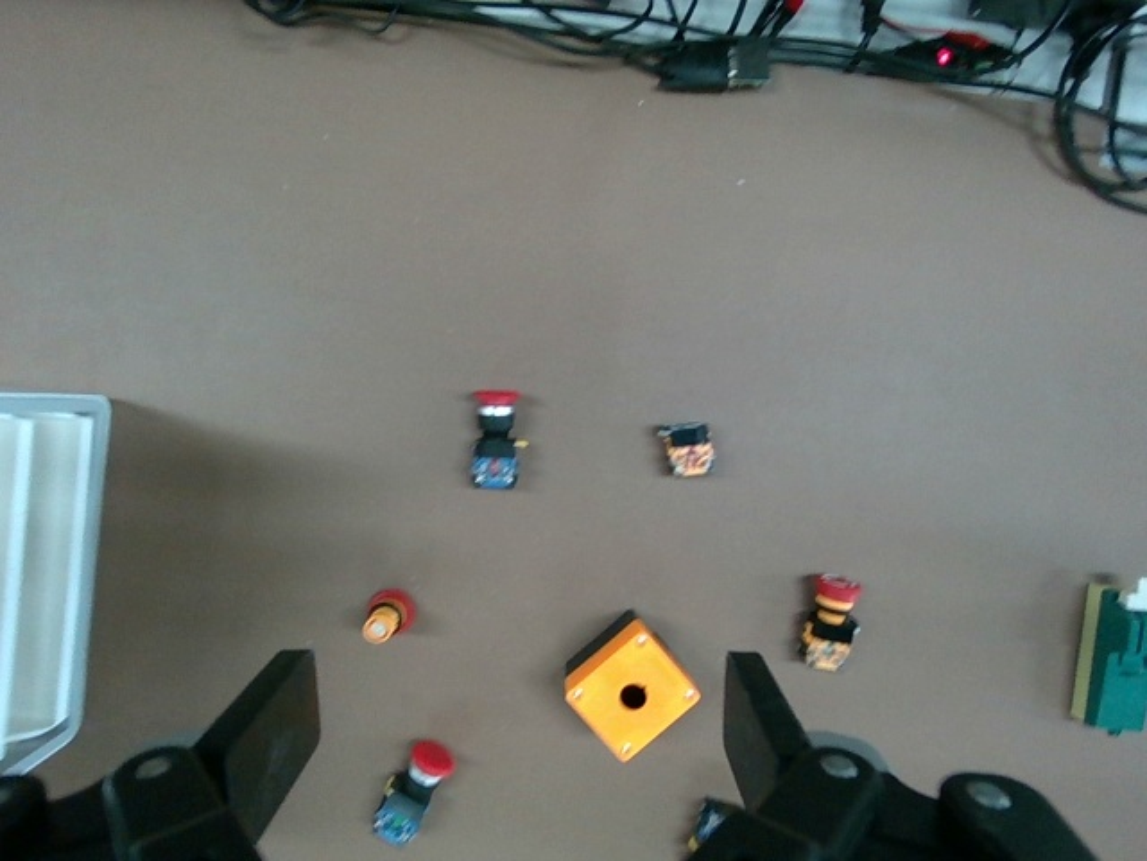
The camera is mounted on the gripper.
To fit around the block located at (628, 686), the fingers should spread eight centimetres.
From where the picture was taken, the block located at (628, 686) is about fifty-three centimetres away.
